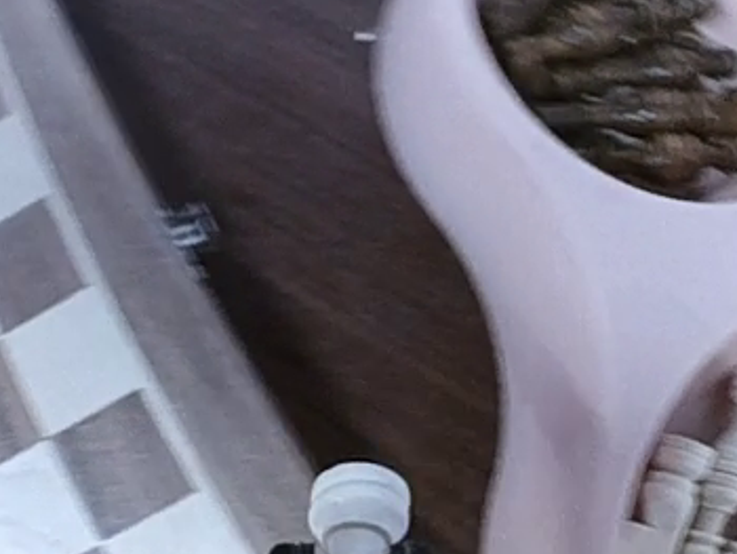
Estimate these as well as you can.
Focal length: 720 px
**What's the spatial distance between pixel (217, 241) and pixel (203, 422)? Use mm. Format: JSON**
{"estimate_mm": 60}

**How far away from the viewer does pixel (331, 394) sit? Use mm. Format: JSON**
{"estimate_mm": 201}

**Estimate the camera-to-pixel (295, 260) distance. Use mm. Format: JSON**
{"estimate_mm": 210}

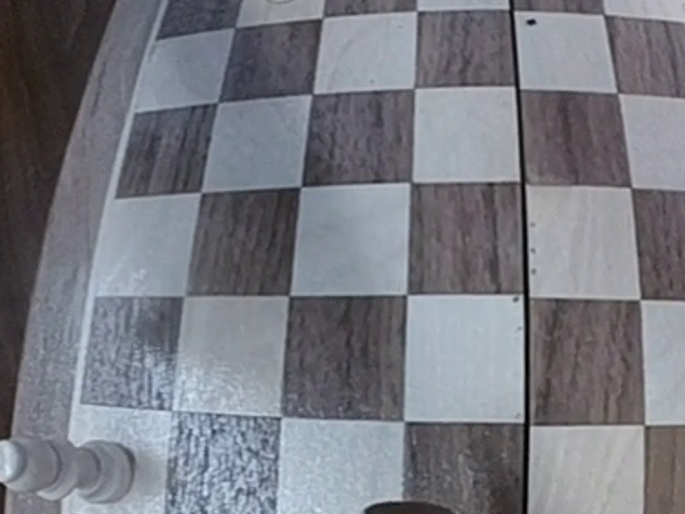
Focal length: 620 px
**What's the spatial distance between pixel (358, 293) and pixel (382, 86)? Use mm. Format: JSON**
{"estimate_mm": 62}

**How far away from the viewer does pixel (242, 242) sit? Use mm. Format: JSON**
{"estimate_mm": 164}

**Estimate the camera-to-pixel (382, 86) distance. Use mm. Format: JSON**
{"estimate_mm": 173}

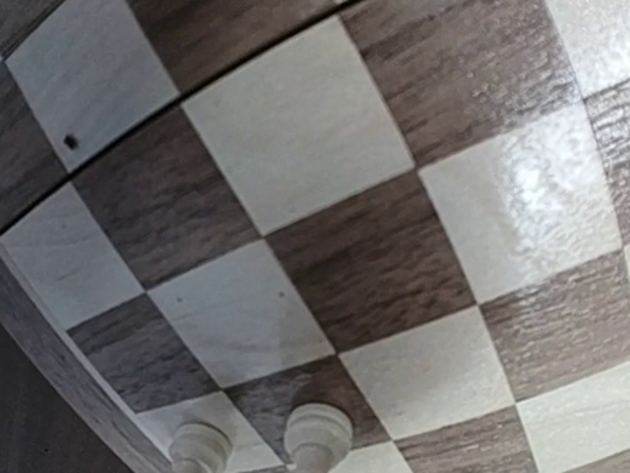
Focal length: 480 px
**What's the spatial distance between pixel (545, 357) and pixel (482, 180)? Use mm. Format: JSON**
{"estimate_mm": 42}

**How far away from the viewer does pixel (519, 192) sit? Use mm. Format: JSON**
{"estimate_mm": 77}

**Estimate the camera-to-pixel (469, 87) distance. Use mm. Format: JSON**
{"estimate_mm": 71}

